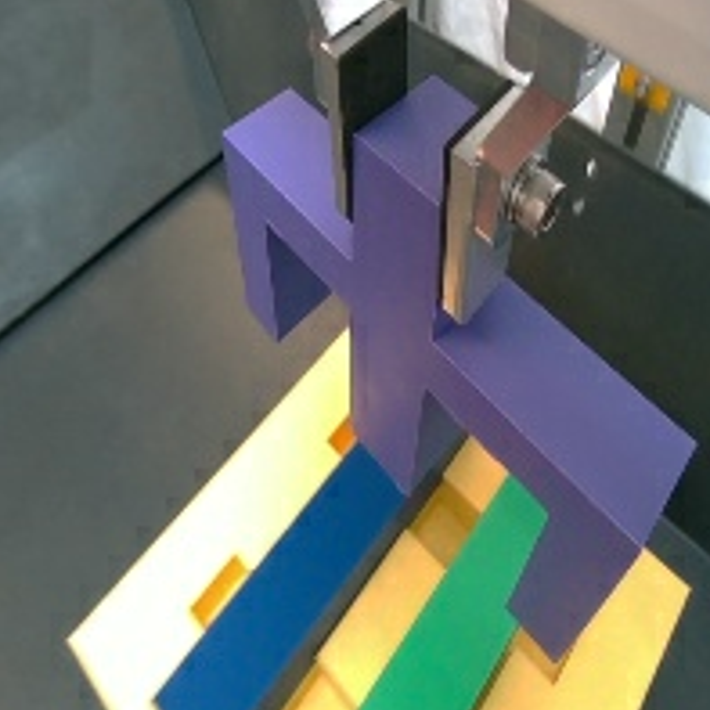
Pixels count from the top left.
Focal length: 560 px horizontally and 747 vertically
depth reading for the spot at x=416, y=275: 6 inches
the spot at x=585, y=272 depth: 14 inches
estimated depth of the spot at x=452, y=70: 14 inches
